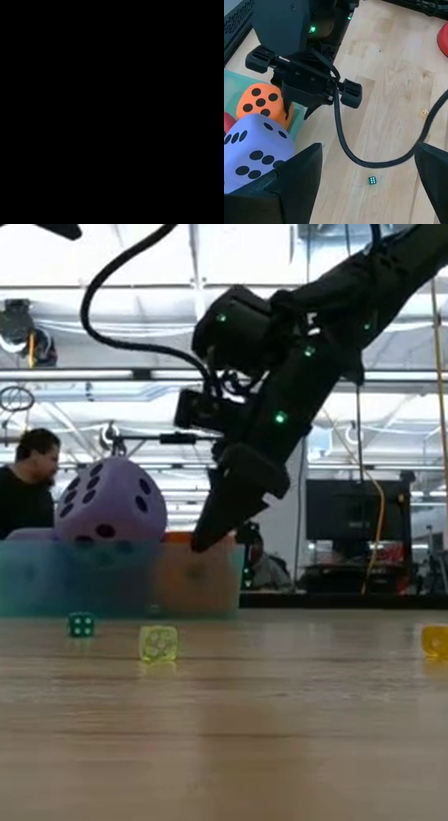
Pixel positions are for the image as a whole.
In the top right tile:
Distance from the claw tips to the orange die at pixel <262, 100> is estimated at 11.8 inches.
